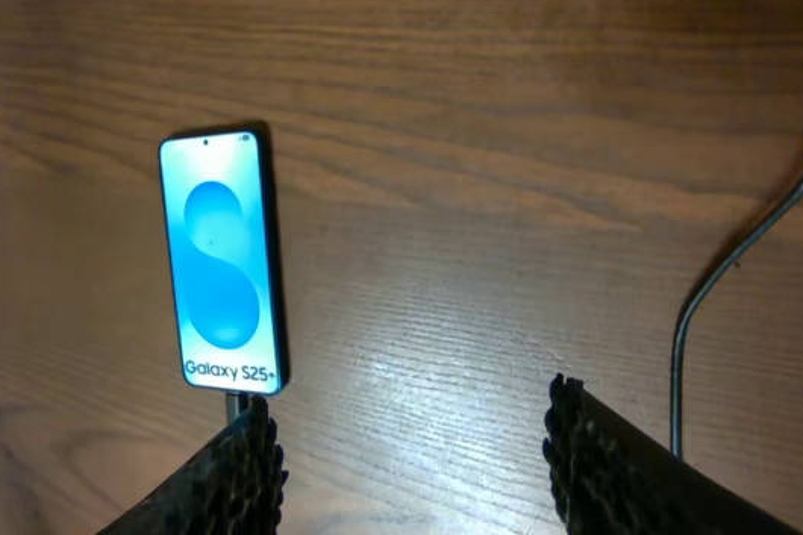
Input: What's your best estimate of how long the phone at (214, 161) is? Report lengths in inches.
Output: 6.2 in
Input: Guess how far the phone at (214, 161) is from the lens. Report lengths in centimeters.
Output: 28.5 cm
